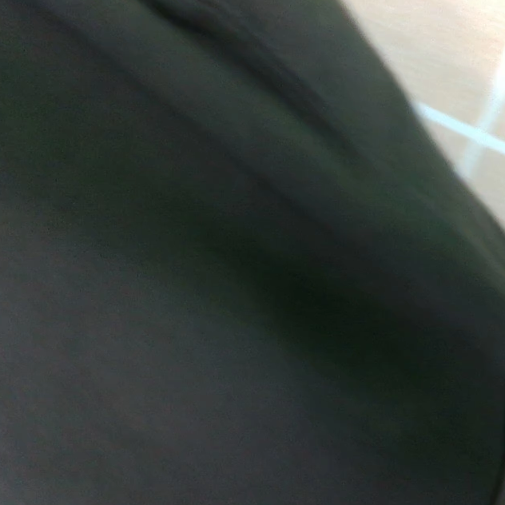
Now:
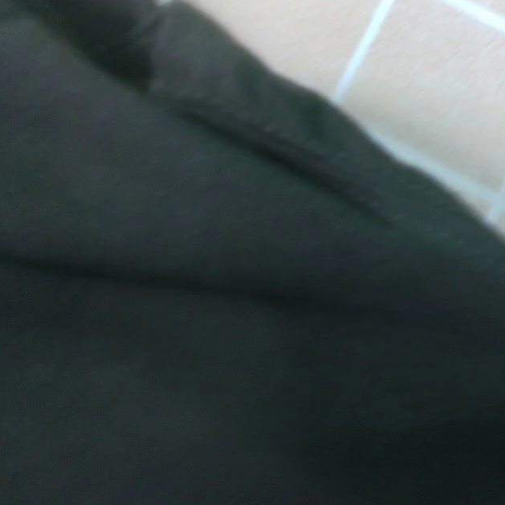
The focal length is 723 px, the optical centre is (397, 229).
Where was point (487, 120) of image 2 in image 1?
out of view
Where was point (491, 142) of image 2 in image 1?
out of view
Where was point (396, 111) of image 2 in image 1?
out of view
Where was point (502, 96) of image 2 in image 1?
out of view
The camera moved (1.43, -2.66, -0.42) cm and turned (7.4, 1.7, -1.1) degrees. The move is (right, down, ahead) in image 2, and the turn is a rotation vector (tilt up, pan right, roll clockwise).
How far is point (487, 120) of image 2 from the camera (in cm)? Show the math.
Same point in image 1: out of view, so can't triangulate
Depth: about 18.0 cm
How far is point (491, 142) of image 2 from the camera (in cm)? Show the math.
Same point in image 1: out of view, so can't triangulate
Depth: about 17.9 cm
